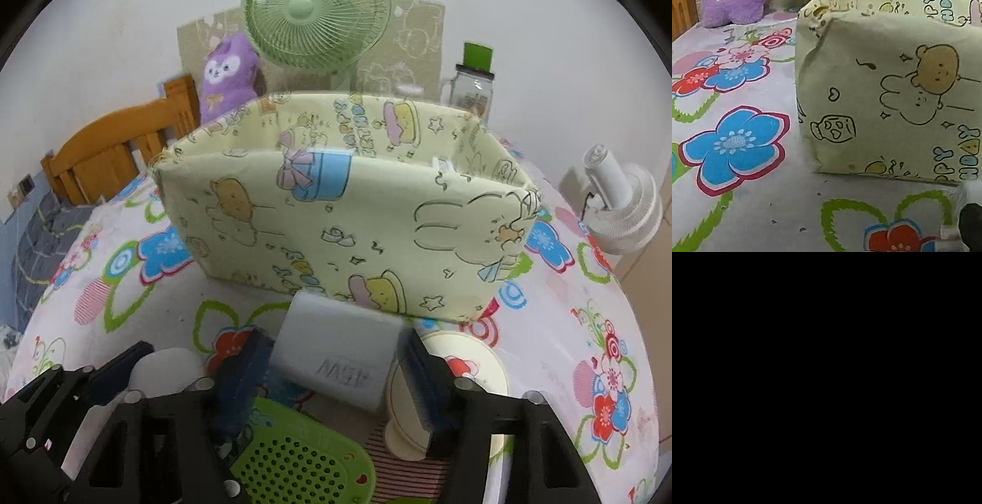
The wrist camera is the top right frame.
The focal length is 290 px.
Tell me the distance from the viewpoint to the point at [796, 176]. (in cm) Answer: around 17.8 centimeters
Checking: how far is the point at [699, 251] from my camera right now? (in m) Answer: around 0.136 meters
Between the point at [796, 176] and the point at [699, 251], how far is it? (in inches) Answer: around 2.9 inches
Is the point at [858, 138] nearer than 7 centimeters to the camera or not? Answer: no
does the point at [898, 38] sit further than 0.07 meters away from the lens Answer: yes
